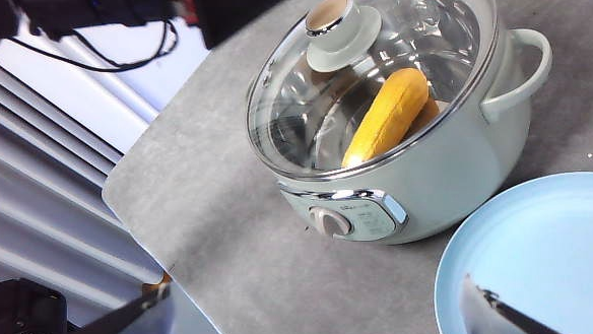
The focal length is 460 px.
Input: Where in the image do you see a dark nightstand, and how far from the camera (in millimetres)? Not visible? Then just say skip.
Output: skip
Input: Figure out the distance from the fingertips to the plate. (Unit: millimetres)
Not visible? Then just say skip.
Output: From the fingertips, the distance to the plate comes to 295 millimeters.
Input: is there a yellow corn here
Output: yep
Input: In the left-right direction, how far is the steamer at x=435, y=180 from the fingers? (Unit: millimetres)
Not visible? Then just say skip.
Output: The lateral move that lines the hand up with the steamer at x=435, y=180 is 91 millimeters to the right.
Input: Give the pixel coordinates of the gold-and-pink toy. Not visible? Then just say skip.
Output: skip
